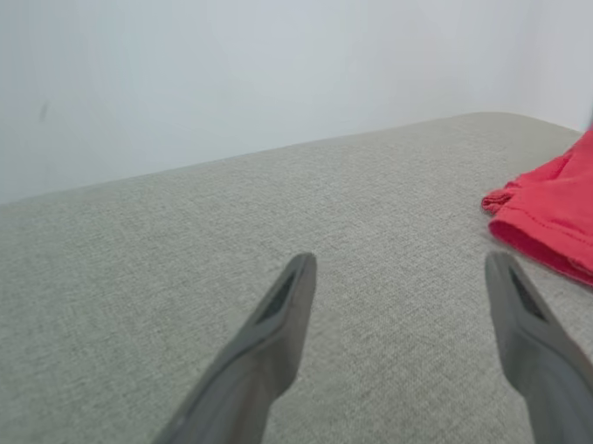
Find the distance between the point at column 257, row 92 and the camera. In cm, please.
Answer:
52.8 cm.
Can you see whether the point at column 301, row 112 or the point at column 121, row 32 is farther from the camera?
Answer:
The point at column 301, row 112.
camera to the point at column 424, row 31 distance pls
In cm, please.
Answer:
58.3 cm.
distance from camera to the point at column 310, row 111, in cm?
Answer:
56.7 cm.
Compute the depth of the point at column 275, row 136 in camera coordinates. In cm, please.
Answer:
56.1 cm.
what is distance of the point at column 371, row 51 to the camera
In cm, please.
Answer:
56.7 cm.
